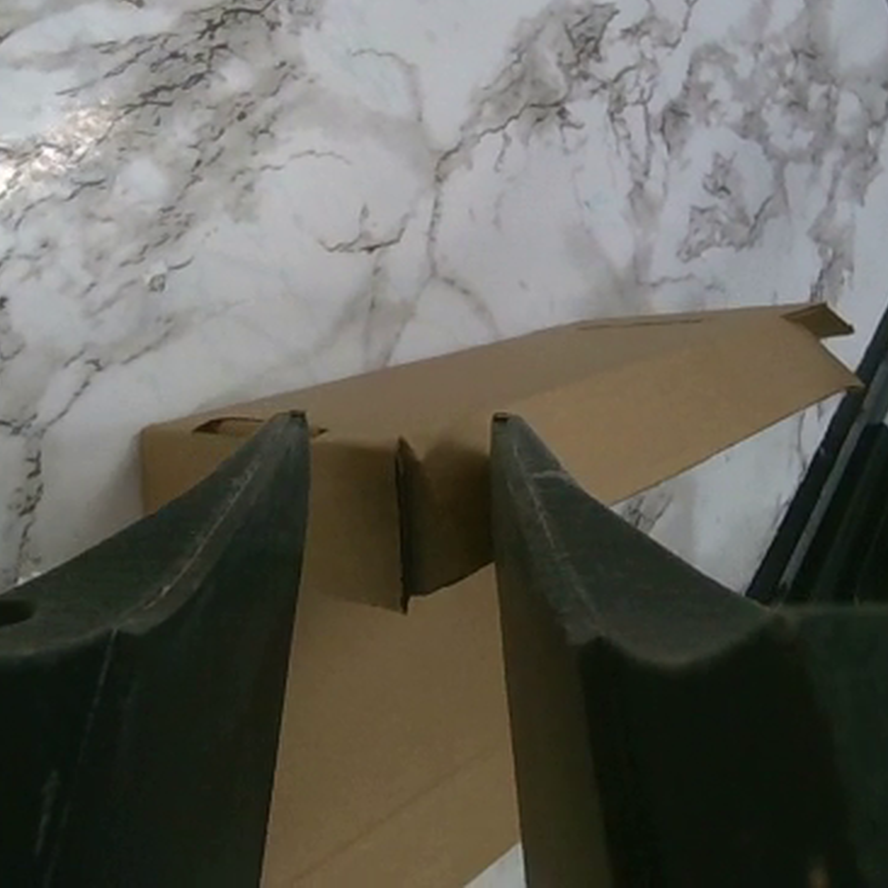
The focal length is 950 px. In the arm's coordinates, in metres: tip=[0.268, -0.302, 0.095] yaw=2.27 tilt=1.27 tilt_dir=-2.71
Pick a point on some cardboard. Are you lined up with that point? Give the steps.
Cardboard: pixel (394, 784)
Going straight down, the gripper lands at: (395, 437)
Offset right in the image ≈ 0.068 m
Offset up in the image ≈ -0.068 m
Image right, in the arm's axes = (cos(yaw), sin(yaw)) = (cos(2.27), sin(2.27)) = (-0.644, 0.765)
Image up, in the arm's axes = (-sin(yaw), cos(yaw)) = (-0.765, -0.644)
Move = offset right × image right + offset up × image up = 0.068 × (-0.644, 0.765) + (-0.068) × (-0.765, -0.644) = (0.008, 0.096) m
Target = tip + move = (0.268, -0.302) + (0.008, 0.096) = (0.276, -0.206) m
Distance to move = √(0.008² + 0.096²) = 0.096 m
Lined up (within 0.02 m)? 0.096 ≥ 0.02, so no
